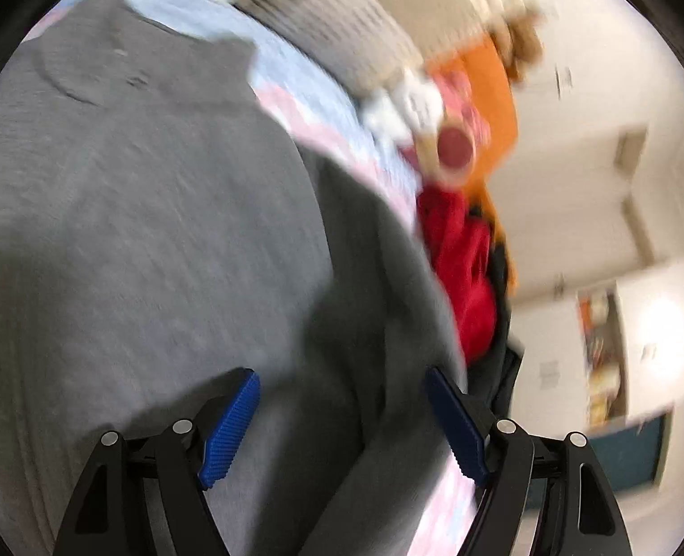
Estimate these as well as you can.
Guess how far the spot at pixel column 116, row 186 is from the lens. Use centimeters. 7.9cm
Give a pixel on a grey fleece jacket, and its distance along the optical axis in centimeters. column 151, row 225, 9.0cm
